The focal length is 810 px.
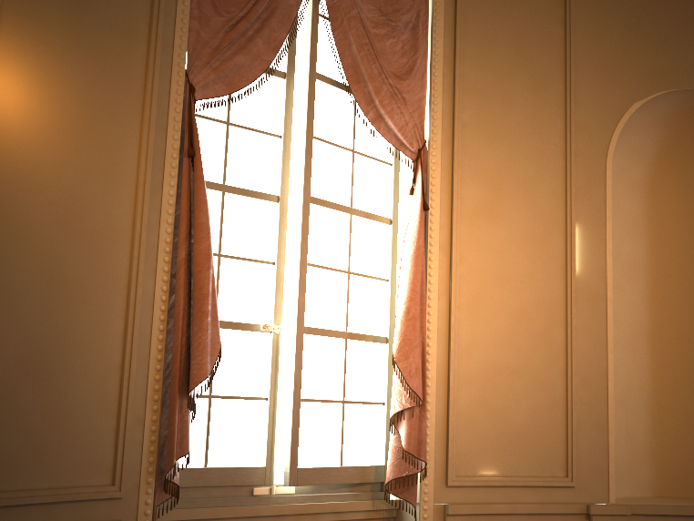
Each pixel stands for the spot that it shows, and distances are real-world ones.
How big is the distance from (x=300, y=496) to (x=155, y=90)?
189 cm

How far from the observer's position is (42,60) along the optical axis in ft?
9.64

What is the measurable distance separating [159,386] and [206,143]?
3.82ft

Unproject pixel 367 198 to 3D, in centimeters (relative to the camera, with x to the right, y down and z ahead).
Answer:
(11, -32, 413)

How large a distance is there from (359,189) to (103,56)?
143 centimetres

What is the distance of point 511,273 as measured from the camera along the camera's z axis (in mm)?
4136

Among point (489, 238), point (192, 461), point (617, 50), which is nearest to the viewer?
point (192, 461)

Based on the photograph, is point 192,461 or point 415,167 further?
point 415,167

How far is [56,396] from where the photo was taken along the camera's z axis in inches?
112

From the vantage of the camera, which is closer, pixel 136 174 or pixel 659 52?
pixel 136 174

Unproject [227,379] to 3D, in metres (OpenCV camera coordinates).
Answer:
(-0.53, 0.53, 3.62)

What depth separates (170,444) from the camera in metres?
3.09

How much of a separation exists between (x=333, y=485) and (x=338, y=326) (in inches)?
29.9

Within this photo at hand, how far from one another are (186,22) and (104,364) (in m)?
1.45

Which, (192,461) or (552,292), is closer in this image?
(192,461)

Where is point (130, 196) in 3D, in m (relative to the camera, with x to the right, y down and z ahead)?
(-0.83, -0.24, 3.17)

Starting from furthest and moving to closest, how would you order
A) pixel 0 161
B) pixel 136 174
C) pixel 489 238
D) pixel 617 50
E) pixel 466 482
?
pixel 617 50, pixel 489 238, pixel 466 482, pixel 136 174, pixel 0 161

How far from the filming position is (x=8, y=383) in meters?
2.73

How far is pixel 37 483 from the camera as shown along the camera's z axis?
2.77 m

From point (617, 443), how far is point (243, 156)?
2538mm

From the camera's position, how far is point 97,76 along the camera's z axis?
10.2ft

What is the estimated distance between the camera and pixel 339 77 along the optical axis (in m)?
4.09

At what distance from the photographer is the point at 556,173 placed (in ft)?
14.1
